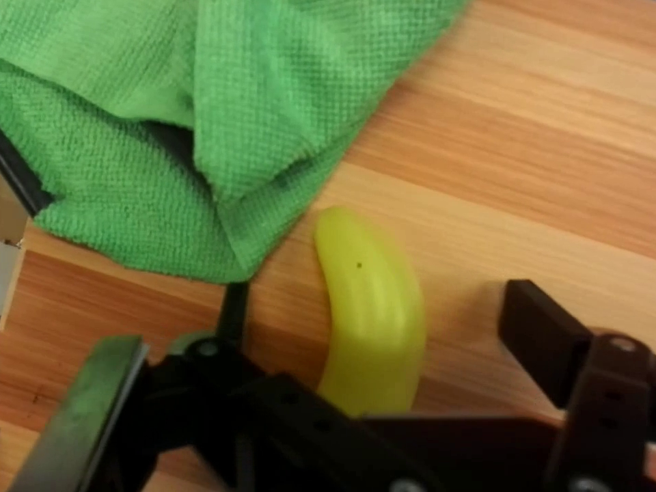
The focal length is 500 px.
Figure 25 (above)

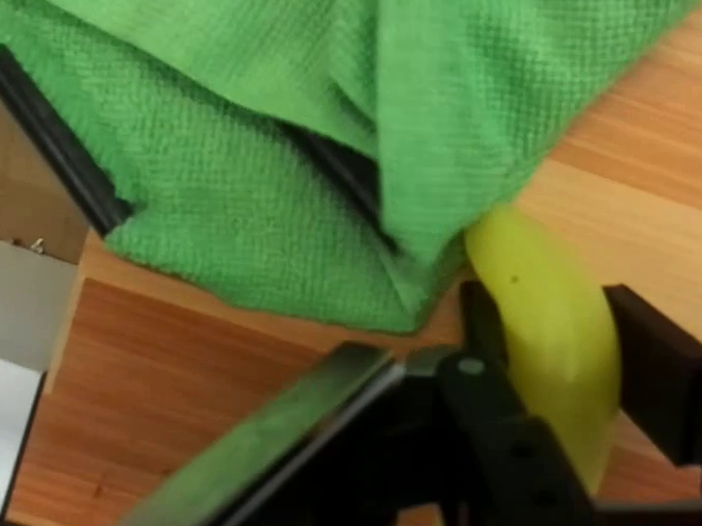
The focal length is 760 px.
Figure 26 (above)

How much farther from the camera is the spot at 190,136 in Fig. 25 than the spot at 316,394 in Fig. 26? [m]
0.034 m

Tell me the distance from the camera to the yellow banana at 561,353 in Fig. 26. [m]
approx. 0.146 m

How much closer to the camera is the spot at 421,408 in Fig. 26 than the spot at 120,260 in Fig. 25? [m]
0.039 m

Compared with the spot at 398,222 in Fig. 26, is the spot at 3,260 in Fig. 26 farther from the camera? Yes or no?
yes

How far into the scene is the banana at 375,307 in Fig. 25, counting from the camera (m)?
approx. 0.161 m

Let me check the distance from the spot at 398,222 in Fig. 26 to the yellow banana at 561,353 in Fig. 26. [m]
approx. 0.041 m

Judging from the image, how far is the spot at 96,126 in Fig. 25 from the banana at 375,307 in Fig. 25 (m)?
approx. 0.108 m

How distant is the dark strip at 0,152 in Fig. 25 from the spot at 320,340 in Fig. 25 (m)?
approx. 0.121 m

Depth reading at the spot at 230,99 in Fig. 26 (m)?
approx. 0.165 m

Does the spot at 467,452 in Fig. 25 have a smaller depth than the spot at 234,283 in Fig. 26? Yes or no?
yes

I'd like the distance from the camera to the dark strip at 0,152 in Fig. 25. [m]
approx. 0.153 m

